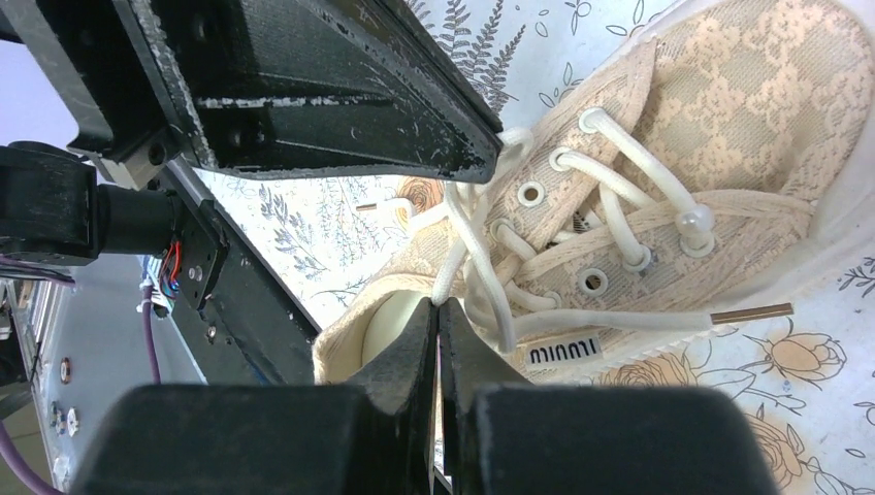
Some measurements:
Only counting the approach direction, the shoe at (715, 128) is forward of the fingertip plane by 1.5 inches.
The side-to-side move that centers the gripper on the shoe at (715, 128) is 3.5 inches right.
